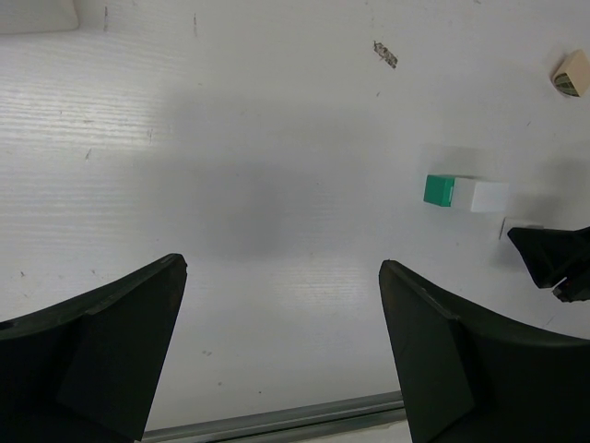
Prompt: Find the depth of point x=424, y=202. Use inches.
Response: Point x=424, y=202 is at a depth of 15.7 inches.

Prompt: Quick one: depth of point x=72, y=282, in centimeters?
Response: The estimated depth of point x=72, y=282 from the camera is 30.2 centimeters.

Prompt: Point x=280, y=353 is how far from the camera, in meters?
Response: The range from the camera to point x=280, y=353 is 0.387 meters.

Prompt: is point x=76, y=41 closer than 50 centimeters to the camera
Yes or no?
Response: yes

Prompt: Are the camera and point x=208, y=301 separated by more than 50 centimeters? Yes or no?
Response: no

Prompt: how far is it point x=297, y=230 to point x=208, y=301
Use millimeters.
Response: Point x=208, y=301 lies at a distance from point x=297, y=230 of about 109 millimeters.

